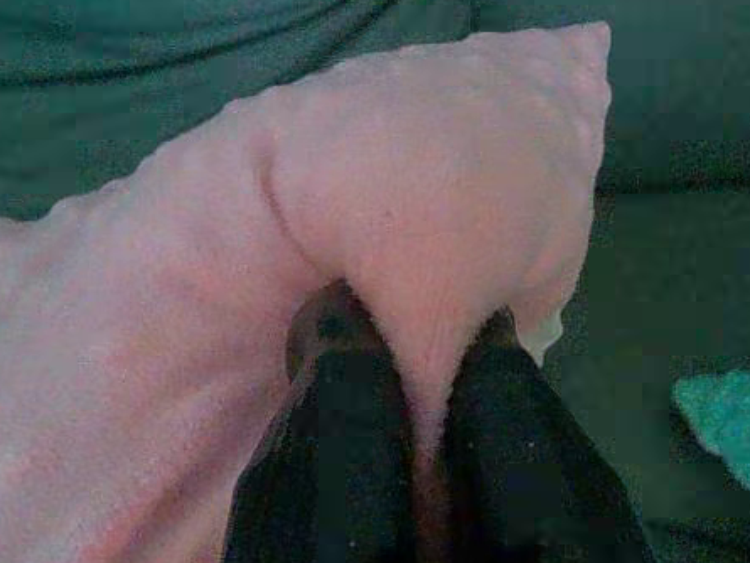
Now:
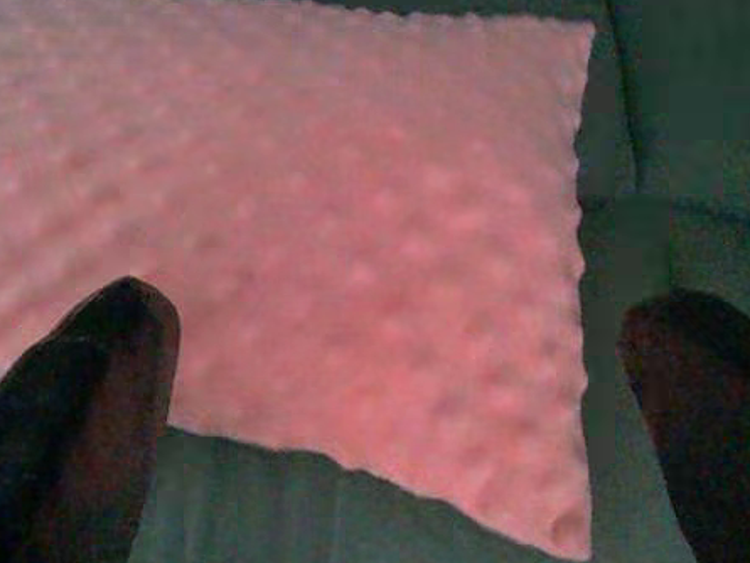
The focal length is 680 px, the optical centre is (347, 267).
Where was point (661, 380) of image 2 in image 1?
on the gripper
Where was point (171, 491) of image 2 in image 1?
out of view
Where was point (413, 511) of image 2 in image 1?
out of view
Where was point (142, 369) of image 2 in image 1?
on the gripper
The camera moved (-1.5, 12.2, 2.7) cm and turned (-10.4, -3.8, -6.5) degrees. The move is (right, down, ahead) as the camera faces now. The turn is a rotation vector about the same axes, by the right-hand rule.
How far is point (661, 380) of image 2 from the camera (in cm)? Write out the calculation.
Match in image 1: it moves with the camera, so can't triangulate
Estimated depth ≈ 9.1 cm
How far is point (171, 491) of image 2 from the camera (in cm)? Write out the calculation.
Match in image 1: out of view, so can't triangulate
Estimated depth ≈ 24.2 cm
